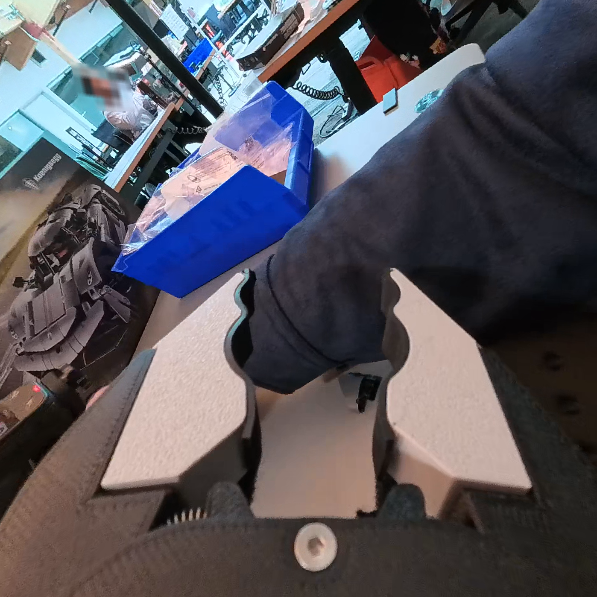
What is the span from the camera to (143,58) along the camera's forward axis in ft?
8.795

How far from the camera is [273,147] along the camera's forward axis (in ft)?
1.551

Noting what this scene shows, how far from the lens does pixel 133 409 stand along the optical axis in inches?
3.00

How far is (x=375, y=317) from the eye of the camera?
0.187 meters

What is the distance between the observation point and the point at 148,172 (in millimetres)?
2402

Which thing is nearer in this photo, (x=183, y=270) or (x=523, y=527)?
(x=523, y=527)

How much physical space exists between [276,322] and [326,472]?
0.362 ft

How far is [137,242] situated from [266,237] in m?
0.181

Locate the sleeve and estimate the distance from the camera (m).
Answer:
(486,208), 0.150 m

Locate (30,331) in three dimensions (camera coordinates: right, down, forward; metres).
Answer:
(-0.354, 0.045, 0.478)

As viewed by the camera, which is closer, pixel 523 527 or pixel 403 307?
pixel 523 527

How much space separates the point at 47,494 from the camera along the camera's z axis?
6.1 cm

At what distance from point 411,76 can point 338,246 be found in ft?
6.209

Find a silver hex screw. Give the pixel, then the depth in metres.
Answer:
(315, 546), 0.051 metres

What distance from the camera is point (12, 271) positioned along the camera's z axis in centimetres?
48.4

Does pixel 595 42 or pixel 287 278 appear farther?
pixel 287 278

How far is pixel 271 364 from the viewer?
22.1cm

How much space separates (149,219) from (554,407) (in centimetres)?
45.5

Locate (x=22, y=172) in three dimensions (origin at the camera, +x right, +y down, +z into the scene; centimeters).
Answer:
(-39.8, -18.1, 53.0)

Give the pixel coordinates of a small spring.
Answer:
[186, 514]
